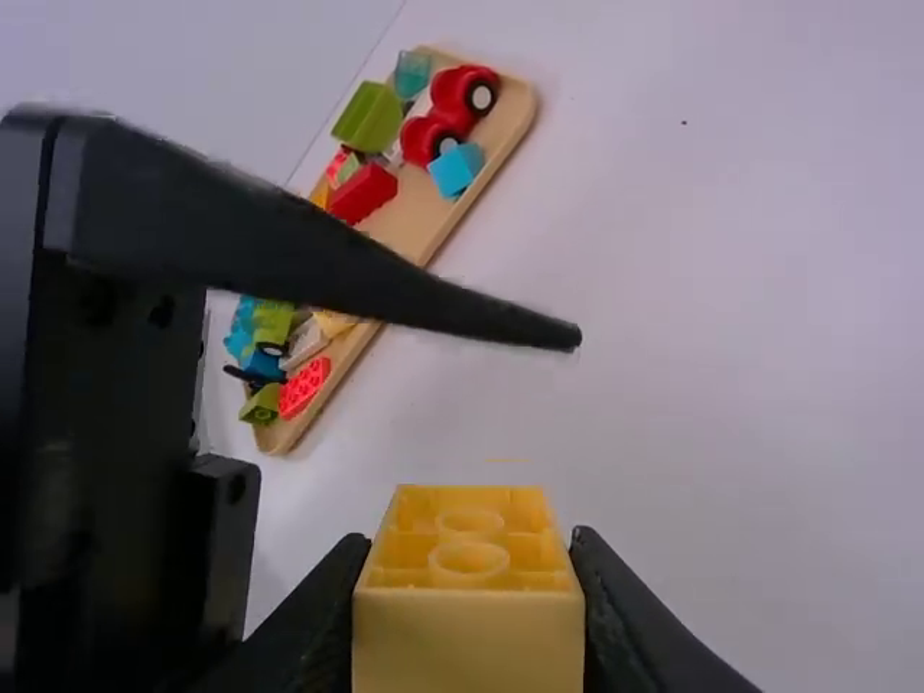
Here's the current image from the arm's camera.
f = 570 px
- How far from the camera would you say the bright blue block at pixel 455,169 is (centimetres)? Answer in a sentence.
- The distance between the lens and the bright blue block at pixel 455,169 is 42.6 centimetres.
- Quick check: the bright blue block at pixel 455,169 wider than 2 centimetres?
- Yes.
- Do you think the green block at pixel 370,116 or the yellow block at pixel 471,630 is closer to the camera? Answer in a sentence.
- In the comparison between the green block at pixel 370,116 and the yellow block at pixel 471,630, the closer to the camera is the yellow block.
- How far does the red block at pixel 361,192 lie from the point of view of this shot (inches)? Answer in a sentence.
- The red block at pixel 361,192 sits 20.4 inches from the camera.
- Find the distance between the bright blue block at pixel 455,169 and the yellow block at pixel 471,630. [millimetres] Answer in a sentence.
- The 3D distance between the bright blue block at pixel 455,169 and the yellow block at pixel 471,630 comes to 393 millimetres.
